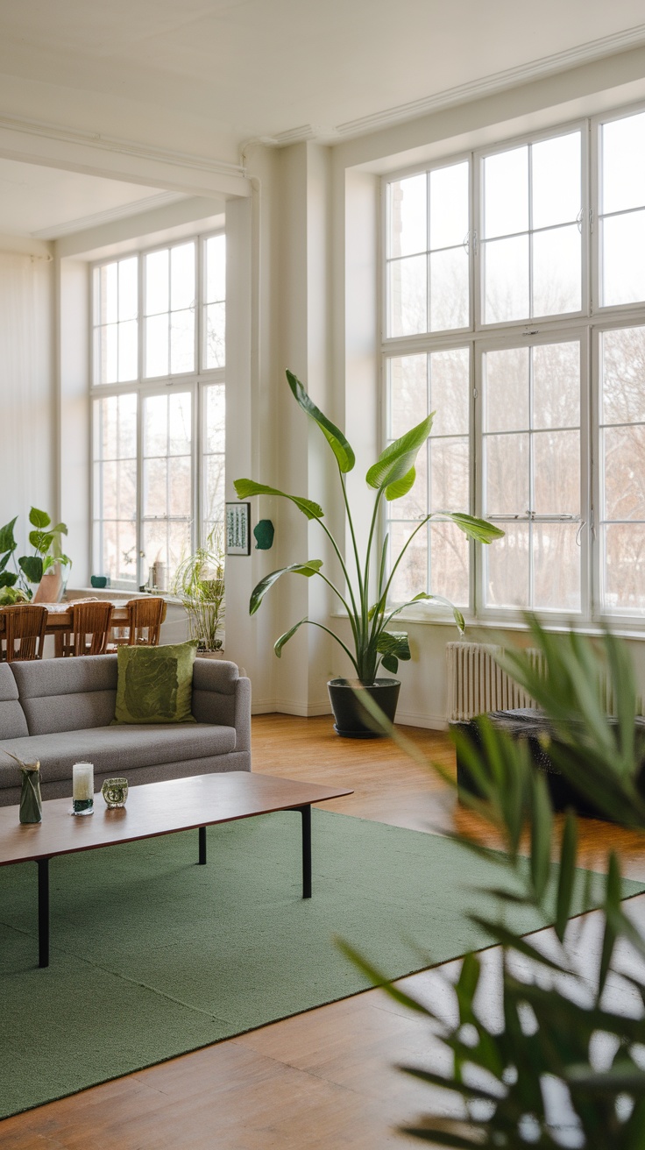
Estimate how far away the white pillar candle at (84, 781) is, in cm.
395.7
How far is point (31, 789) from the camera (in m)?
3.775
